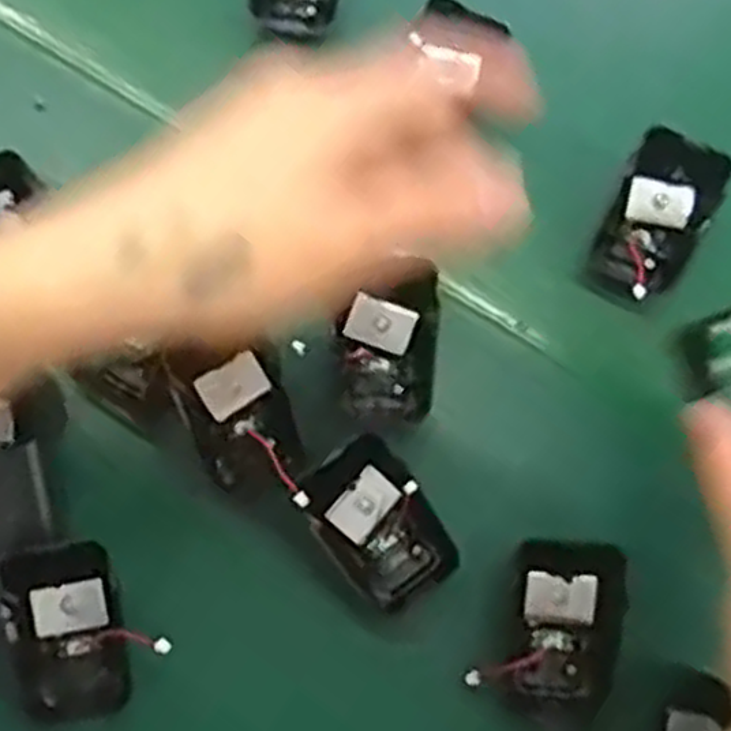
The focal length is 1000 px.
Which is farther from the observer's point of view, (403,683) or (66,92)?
(66,92)

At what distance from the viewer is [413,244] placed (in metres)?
0.28

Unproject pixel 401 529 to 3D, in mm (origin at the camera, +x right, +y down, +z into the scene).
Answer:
(15, 67, 414)

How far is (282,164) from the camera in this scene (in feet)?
0.91

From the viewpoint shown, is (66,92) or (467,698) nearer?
(467,698)

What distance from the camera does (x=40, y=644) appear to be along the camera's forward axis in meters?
0.40

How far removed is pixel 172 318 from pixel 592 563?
207 mm

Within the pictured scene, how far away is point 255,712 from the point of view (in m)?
0.41

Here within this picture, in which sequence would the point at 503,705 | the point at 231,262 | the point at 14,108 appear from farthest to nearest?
the point at 14,108 → the point at 503,705 → the point at 231,262

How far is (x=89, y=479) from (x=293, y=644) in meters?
0.11

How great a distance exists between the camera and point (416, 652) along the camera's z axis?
16.25 inches

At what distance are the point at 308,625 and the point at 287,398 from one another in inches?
3.69

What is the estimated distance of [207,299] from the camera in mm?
267

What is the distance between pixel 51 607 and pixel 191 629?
0.184ft

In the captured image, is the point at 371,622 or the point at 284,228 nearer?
the point at 284,228

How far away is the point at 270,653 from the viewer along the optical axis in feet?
1.36

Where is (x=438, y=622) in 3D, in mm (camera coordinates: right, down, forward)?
(30, 105, 414)

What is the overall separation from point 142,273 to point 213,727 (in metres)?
0.22

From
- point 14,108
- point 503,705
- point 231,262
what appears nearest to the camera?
point 231,262

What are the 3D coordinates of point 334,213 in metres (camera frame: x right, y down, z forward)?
(-0.008, -0.041, 0.271)

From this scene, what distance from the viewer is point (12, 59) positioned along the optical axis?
1.494 feet

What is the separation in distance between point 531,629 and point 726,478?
11.5 centimetres

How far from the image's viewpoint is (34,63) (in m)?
0.46
